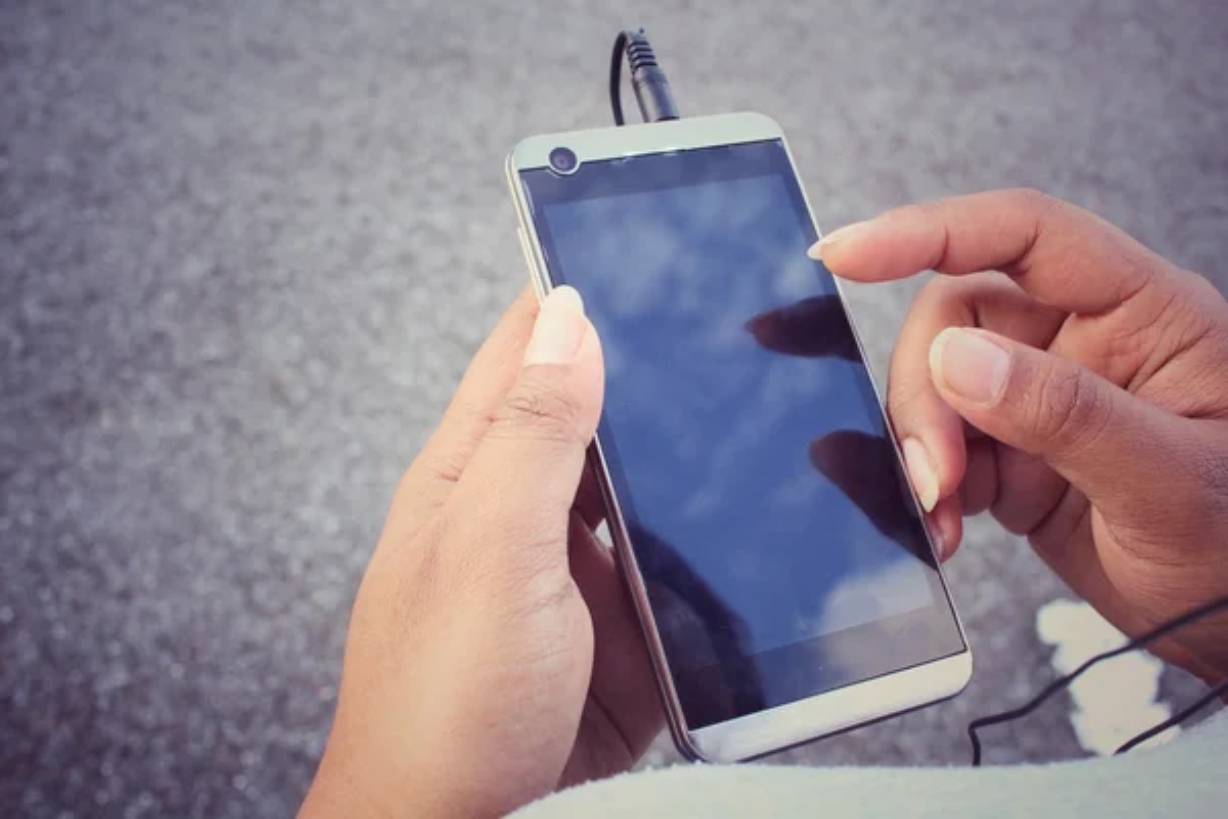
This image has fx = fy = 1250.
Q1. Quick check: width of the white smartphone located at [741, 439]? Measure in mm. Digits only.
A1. 65

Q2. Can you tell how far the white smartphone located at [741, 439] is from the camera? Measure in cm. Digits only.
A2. 28.7

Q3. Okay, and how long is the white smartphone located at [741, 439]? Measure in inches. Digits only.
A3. 5.7

